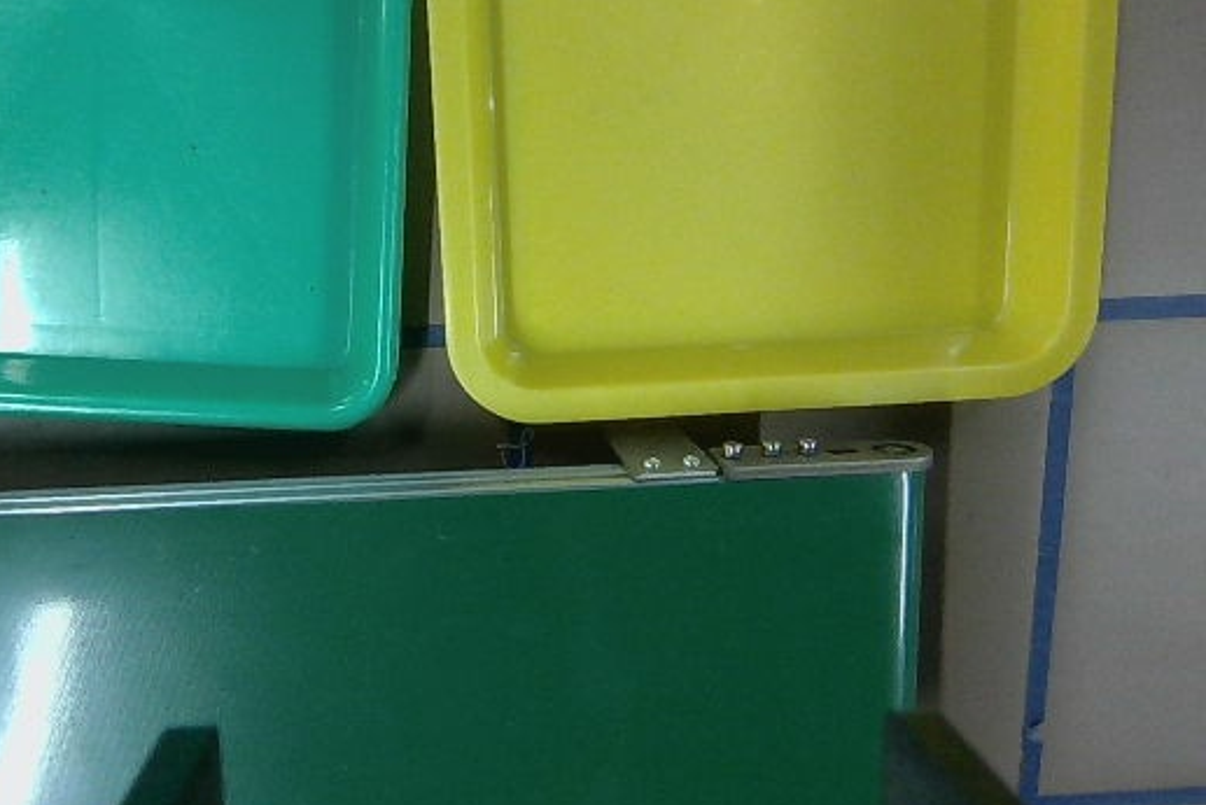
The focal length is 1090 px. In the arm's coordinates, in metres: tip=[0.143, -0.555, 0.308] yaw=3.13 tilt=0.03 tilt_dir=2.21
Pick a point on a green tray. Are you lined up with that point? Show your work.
Green tray: pixel (78, 43)
Where the gripper would land: (484, 404)
Error right in the picture ~ -0.159 m
Error up in the picture ~ 0.147 m
Picture right, in the arm's axes = (cos(yaw), sin(yaw)) = (cos(3.13), sin(3.13)) = (-1.000, 0.012)
Picture up, in the arm's axes = (-sin(yaw), cos(yaw)) = (-0.012, -1.000)
Move = error right * picture right + error up * picture up = -0.159 * (-1.000, 0.012) + 0.147 * (-0.012, -1.000) = (0.157, -0.149) m
Goal = tip + move = (0.143, -0.555) + (0.157, -0.149) = (0.300, -0.704) m
Distance to move = sqrt(0.157**2 + (-0.149)**2) = 0.216 m
Lined up (within 0.02 m)? 0.216 >= 0.02, so no
